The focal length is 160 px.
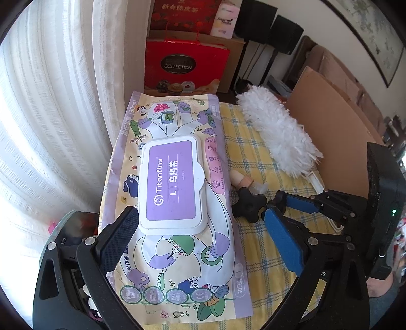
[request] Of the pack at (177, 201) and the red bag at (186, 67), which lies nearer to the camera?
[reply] The pack.
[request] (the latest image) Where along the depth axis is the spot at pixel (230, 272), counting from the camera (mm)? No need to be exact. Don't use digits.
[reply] One hundred twenty millimetres.
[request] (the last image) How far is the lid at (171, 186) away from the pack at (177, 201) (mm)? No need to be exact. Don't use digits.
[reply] Eighteen millimetres.
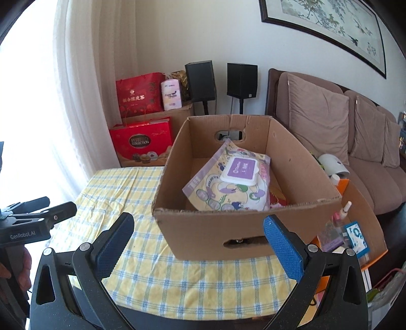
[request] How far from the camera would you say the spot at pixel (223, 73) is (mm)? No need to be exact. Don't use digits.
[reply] Nine hundred thirty-seven millimetres.
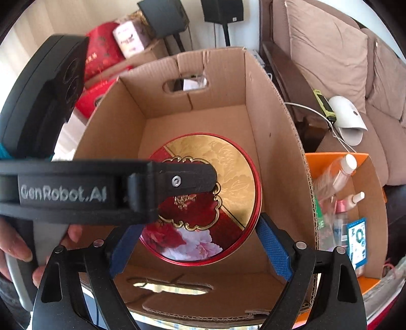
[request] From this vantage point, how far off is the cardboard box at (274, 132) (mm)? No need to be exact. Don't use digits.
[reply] One hundred sixty-two millimetres.
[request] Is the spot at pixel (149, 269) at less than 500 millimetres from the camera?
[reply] Yes.
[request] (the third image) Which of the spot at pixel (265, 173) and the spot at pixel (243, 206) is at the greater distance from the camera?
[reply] The spot at pixel (265, 173).
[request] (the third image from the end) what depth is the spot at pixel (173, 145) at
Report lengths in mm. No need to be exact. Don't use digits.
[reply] One hundred seventy-four millimetres.
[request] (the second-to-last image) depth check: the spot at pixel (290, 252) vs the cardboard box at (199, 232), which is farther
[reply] The cardboard box at (199, 232).
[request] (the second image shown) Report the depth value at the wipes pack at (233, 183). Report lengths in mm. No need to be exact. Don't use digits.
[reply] Two hundred eighty-two millimetres.
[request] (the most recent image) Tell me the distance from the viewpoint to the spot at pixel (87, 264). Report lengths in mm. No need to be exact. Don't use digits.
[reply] Forty-seven millimetres.
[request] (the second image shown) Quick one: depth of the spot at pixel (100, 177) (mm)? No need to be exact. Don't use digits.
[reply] Four hundred sixty-nine millimetres.
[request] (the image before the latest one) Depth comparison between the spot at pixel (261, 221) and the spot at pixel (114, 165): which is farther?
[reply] The spot at pixel (114, 165).
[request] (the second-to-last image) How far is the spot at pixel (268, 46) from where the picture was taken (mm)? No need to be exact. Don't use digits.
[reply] Seven hundred seventy-one millimetres.
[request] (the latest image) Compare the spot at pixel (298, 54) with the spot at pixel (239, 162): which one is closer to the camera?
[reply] The spot at pixel (239, 162).
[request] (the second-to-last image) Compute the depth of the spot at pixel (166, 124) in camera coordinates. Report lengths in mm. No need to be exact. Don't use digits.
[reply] Six hundred eighty millimetres.
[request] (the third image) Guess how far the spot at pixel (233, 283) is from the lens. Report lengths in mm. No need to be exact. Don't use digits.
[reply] One hundred forty-four millimetres.
